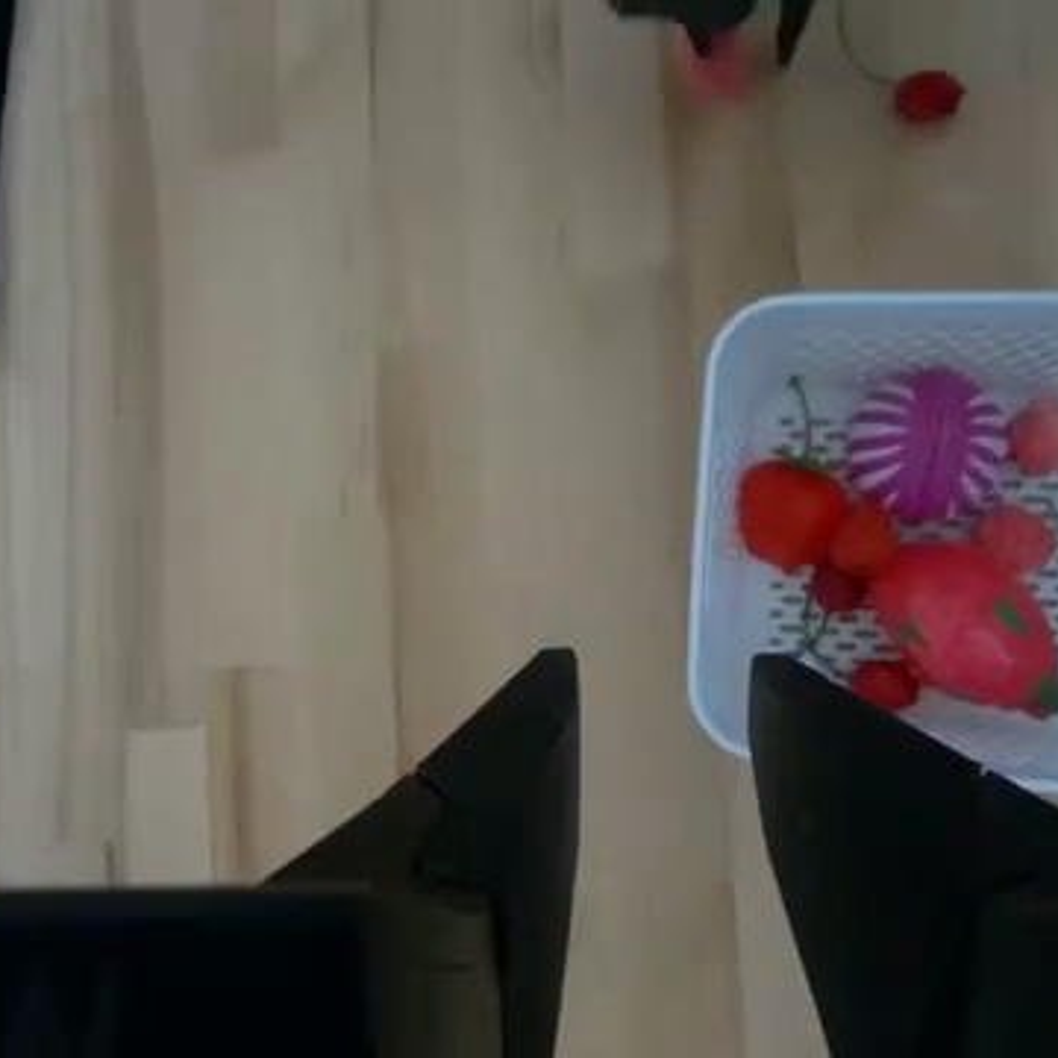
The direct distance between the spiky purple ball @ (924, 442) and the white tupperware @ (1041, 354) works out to 4.9 centimetres.
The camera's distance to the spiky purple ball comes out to 33.6 centimetres.
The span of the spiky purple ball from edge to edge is 5.4 centimetres.
